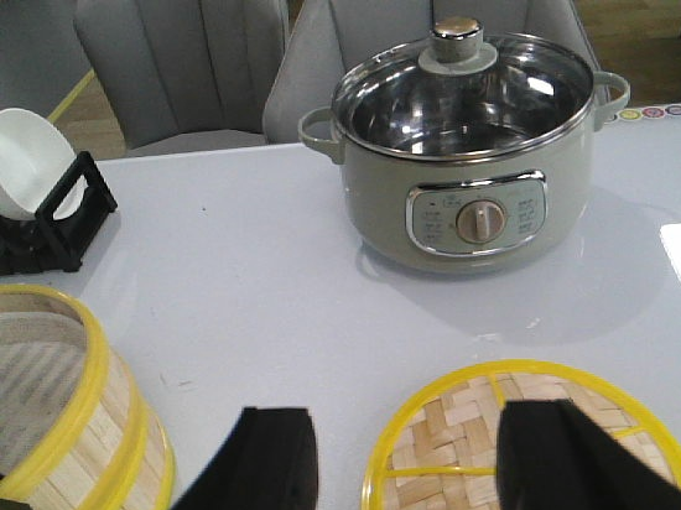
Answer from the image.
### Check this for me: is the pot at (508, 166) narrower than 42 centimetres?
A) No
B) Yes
B

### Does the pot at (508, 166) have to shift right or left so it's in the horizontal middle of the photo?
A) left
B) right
A

